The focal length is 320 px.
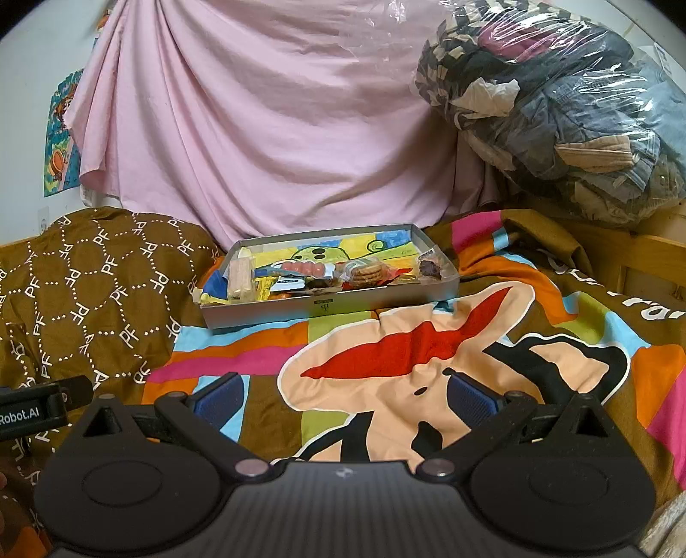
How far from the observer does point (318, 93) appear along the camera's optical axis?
574 millimetres

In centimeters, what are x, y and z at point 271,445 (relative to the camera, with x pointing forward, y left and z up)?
(27.0, 7.0, -13.9)

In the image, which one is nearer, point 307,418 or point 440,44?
point 307,418

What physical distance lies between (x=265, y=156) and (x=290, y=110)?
0.395 feet

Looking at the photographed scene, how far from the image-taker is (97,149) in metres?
0.513

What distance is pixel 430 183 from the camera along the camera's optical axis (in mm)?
642

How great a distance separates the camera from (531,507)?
1.52 inches

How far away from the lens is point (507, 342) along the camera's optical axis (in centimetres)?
28.3

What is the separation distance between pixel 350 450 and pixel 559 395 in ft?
0.589

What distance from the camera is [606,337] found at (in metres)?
0.219

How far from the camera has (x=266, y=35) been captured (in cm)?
53.8

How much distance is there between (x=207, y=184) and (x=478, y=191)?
570mm

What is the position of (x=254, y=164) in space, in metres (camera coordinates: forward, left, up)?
(0.603, 0.190, 0.277)

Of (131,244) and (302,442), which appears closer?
(302,442)

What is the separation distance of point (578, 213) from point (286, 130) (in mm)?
586

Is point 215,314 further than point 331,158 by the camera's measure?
No

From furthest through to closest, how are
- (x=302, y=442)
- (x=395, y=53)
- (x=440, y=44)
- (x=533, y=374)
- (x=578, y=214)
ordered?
(x=395, y=53)
(x=578, y=214)
(x=440, y=44)
(x=302, y=442)
(x=533, y=374)

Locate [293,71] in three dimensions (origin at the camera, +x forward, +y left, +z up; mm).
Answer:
(551, 113, 484)

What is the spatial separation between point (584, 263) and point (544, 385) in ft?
0.999

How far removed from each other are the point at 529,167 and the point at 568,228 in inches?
5.21

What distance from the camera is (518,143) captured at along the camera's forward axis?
0.408 m

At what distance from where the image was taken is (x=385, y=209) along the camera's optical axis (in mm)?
634

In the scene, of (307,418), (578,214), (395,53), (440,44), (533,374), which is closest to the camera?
(533,374)
